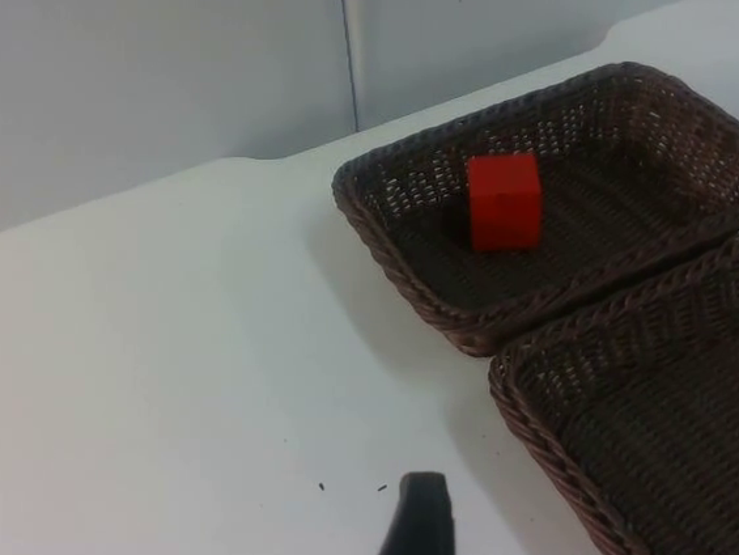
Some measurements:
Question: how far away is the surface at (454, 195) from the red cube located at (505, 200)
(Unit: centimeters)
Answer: Just about 8.0 cm.

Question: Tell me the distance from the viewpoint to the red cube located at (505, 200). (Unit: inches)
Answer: 22.0 in or so.

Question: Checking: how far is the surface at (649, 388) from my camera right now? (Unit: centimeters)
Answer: Close to 50.8 cm.

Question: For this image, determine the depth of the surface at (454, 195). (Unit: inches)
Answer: That's 24.9 in.

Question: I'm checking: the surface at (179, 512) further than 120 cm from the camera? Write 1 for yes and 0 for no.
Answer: 0

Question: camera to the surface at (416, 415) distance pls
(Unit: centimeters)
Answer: Around 52.2 cm.

